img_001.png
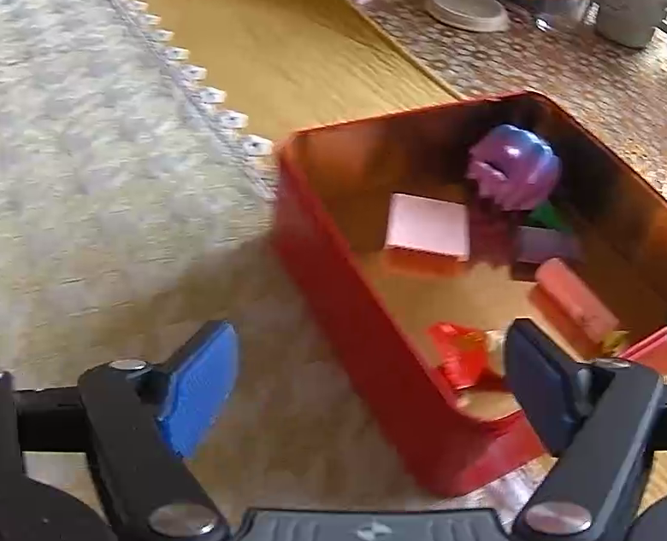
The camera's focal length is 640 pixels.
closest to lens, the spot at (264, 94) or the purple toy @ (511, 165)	The purple toy @ (511, 165)
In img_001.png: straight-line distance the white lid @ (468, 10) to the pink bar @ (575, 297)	374 mm
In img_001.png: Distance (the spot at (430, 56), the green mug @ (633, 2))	228 mm
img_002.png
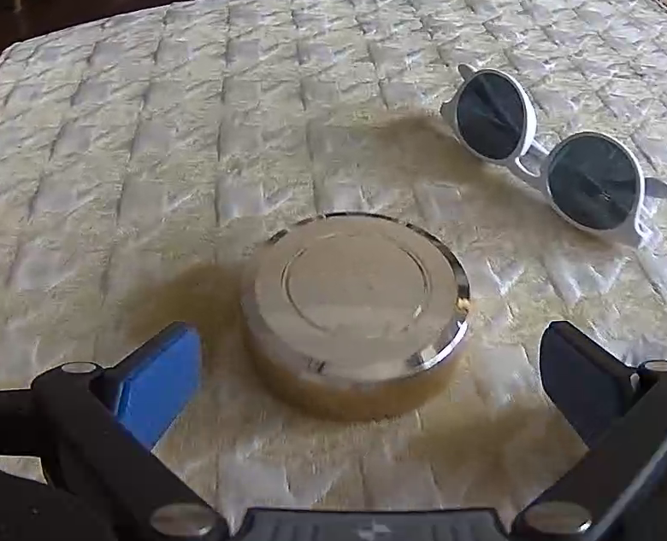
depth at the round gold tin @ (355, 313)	199 mm
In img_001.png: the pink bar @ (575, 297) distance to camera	314 mm
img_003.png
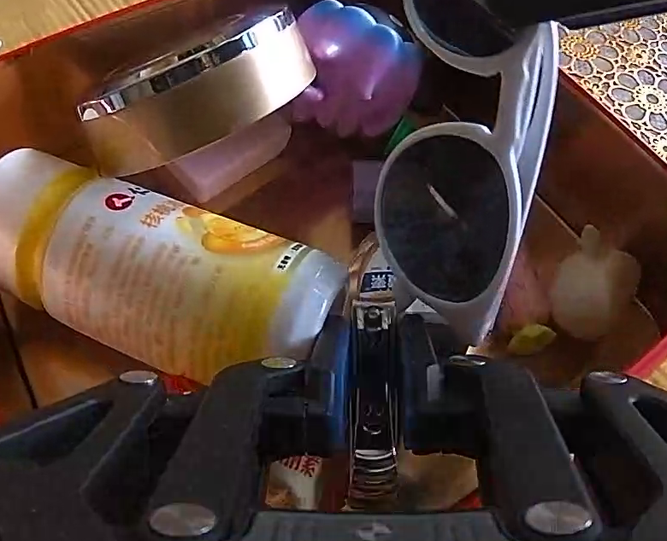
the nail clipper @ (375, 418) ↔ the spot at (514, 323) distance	81 mm
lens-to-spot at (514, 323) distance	184 mm
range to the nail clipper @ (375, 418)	118 mm
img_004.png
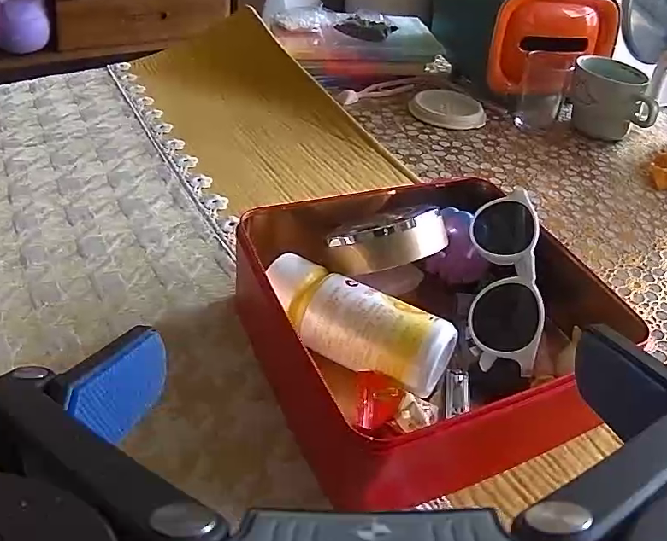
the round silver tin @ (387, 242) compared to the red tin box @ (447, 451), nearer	The red tin box
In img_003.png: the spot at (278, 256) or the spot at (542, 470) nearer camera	The spot at (542, 470)
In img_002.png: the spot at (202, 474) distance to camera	185 mm
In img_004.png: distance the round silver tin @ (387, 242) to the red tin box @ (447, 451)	129 mm
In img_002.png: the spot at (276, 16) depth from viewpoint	399 mm
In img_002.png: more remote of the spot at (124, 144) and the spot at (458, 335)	The spot at (124, 144)
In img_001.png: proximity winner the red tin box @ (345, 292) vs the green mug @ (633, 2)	The red tin box
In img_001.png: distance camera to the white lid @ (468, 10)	575 mm
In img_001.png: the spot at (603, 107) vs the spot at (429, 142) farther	The spot at (603, 107)
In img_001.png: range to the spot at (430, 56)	519 mm
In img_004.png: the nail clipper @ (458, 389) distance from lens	340 mm
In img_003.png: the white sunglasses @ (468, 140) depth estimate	154 mm
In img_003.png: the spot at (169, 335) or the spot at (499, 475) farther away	The spot at (169, 335)
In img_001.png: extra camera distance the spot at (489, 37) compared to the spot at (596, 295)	246 mm
